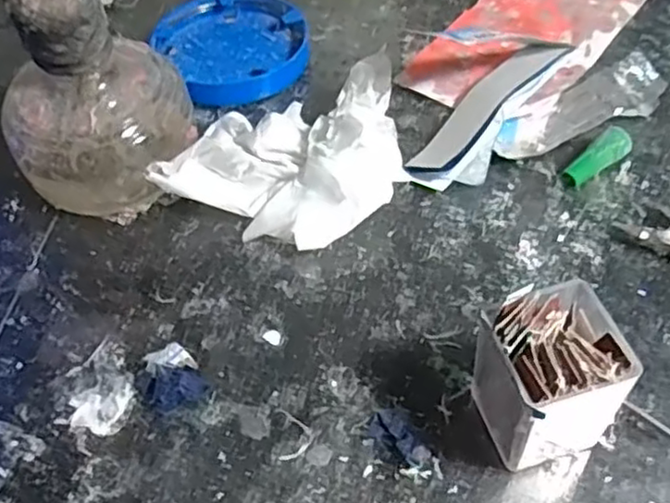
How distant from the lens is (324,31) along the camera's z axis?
369mm

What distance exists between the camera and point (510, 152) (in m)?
0.309

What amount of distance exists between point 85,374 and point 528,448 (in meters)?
0.156

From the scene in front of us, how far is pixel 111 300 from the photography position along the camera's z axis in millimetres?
269

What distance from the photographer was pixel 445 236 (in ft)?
0.920

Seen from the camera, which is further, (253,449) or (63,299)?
(63,299)

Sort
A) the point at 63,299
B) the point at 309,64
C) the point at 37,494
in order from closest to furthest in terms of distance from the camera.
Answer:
the point at 37,494, the point at 63,299, the point at 309,64

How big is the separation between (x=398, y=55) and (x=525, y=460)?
21.7 centimetres

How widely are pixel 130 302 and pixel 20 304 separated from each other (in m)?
0.045

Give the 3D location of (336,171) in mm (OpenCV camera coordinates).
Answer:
(1, -31, 264)

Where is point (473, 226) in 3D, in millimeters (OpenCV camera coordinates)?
(57, -10, 283)

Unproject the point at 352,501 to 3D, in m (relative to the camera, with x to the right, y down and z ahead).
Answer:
(0.005, 0.079, 0.216)

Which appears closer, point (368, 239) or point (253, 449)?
point (253, 449)

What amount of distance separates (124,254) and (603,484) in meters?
0.198

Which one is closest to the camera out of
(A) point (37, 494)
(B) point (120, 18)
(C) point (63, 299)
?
(A) point (37, 494)

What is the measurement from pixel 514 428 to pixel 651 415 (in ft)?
0.148

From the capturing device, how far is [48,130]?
269 mm

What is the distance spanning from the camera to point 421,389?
0.782 ft

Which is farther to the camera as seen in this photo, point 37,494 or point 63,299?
point 63,299

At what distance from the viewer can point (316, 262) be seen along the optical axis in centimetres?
27.6

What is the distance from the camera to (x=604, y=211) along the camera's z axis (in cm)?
28.5

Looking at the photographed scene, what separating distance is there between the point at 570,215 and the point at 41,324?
0.706 feet

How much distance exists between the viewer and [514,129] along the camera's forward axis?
316mm
